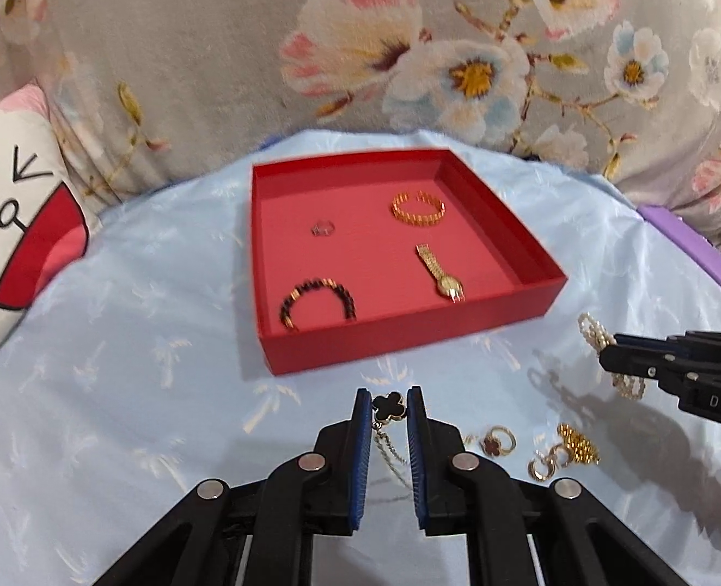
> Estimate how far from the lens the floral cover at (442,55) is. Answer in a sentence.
From where the picture was taken, the floral cover at (442,55) is about 0.36 metres away.
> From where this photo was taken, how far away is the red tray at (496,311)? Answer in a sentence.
From where the picture was taken, the red tray at (496,311) is about 0.24 metres away.
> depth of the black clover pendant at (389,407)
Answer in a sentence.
The range from the camera to the black clover pendant at (389,407) is 0.13 metres.
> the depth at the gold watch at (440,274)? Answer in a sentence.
The depth at the gold watch at (440,274) is 0.30 metres.
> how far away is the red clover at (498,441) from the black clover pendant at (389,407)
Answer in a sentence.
The black clover pendant at (389,407) and the red clover at (498,441) are 0.10 metres apart.
